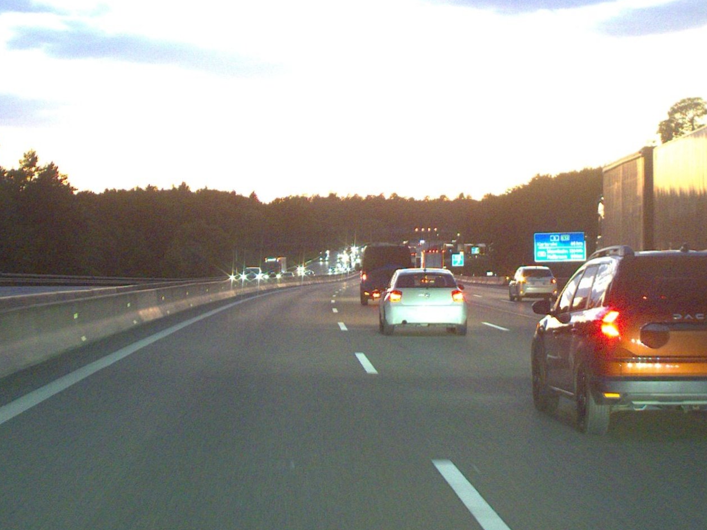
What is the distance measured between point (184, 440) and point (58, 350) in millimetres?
12676

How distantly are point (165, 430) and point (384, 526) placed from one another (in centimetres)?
649

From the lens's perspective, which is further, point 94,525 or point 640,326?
point 640,326

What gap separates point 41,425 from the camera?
17777 mm

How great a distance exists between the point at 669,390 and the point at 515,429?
3258 millimetres

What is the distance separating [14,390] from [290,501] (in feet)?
35.1

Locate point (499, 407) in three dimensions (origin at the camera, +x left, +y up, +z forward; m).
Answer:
(-1.54, -1.49, 20.36)

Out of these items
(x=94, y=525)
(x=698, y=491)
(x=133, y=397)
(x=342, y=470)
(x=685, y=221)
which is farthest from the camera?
(x=685, y=221)

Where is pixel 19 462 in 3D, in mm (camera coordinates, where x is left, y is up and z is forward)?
(2541, -1492, 14591)

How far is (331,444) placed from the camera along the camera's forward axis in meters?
16.3

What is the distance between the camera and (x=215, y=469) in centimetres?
1422

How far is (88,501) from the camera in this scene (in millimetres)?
12349

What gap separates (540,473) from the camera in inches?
560

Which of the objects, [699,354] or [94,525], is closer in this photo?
[94,525]

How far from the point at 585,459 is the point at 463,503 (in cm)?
305

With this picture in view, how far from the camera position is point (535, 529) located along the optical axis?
36.6 feet

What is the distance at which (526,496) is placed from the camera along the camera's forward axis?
1273 centimetres

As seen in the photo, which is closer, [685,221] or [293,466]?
[293,466]

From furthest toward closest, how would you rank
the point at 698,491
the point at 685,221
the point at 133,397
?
the point at 685,221
the point at 133,397
the point at 698,491

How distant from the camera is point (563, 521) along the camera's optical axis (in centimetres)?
1154

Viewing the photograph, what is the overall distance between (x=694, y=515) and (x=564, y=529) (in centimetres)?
112

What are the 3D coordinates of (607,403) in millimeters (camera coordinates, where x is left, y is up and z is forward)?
(-2182, -1180, 16606)

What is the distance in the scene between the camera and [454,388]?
77.5 feet
